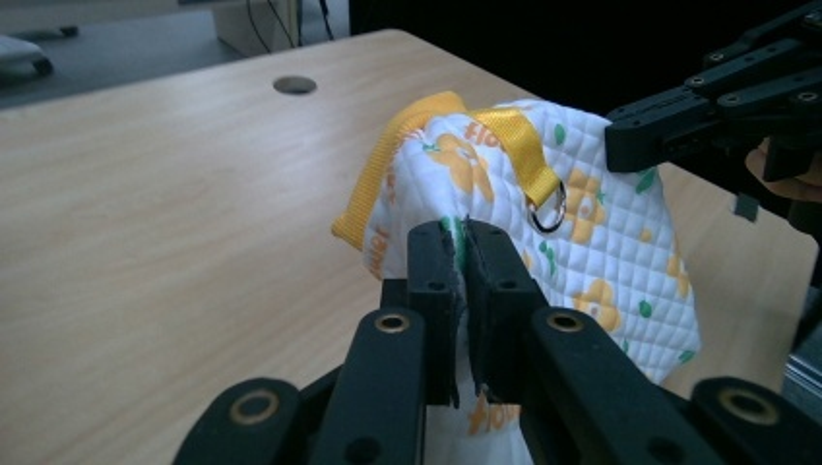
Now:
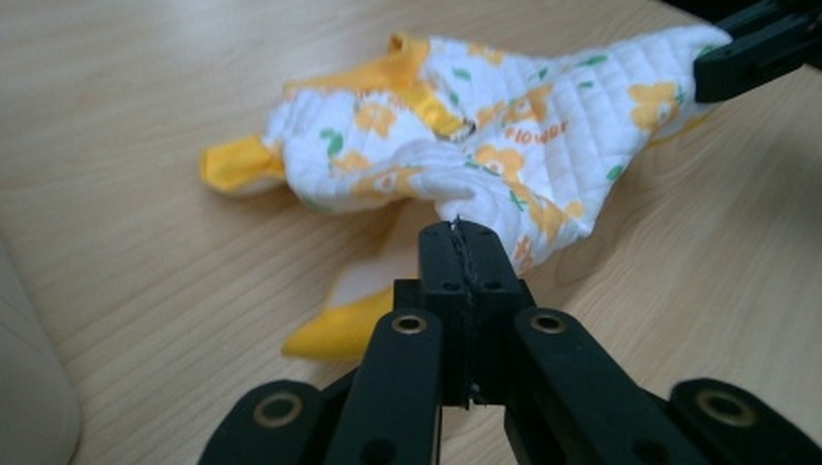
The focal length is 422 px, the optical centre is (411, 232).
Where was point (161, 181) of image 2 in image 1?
[123, 315]
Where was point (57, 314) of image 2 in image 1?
[0, 464]
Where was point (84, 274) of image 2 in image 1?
[35, 417]
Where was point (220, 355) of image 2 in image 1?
out of view
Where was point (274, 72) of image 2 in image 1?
[239, 201]
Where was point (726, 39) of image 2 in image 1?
moved
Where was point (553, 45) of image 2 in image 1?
hidden
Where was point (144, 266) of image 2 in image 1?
[95, 406]
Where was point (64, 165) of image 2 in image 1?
[33, 301]
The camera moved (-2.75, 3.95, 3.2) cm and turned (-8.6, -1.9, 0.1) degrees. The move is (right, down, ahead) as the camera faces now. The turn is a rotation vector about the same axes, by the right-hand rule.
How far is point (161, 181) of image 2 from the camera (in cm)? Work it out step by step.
In image 1: (123, 315)
Lens distortion: small
Without the rotation = (123, 315) rotated by (8.6, 1.9, -0.1) degrees = (148, 250)
Disparity in y = 250 - 181 = 69 px
Pixels from centre = 250 - 232 = 18 px
Depth = (focal length * move down - pixels from centre * move ahead) / disparity = (422 * 3.95 - 18 * 3.2) / 69 = (1666.9 - 57.6) / 69 = 1609.3 / 69 = 23.3 cm
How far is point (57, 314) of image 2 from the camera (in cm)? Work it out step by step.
In image 1: (0, 464)
Lens distortion: small
Without the rotation = (0, 464) rotated by (8.6, 1.9, -0.1) degrees = (52, 383)
Disparity in y = 383 - 314 = 69 px
Pixels from centre = 383 - 232 = 151 px
Depth = (focal length * move down - pixels from centre * move ahead) / disparity = (422 * 3.95 - 151 * 3.2) / 69 = (1666.9 - 483.2) / 69 = 1183.7 / 69 = 17.2 cm
